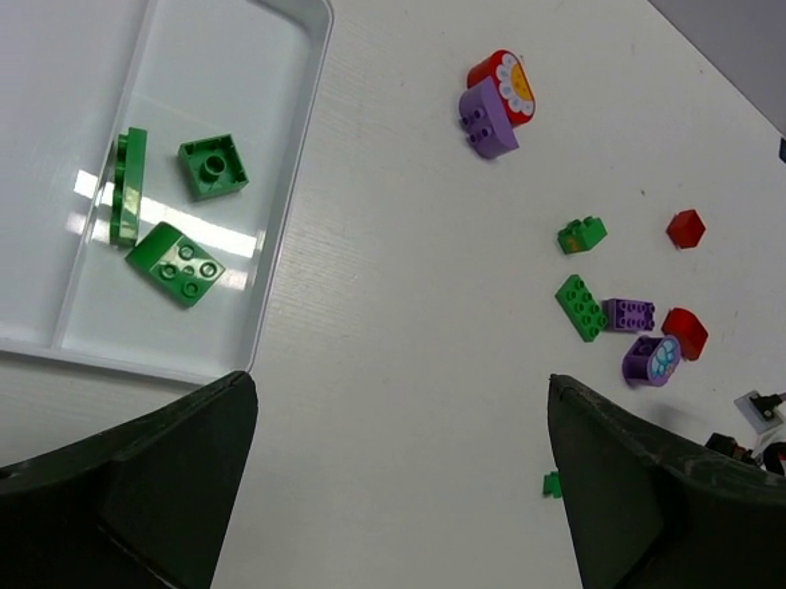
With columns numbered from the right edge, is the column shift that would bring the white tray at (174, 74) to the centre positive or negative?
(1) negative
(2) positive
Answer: 1
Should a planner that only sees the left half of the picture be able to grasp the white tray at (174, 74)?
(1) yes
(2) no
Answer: 1
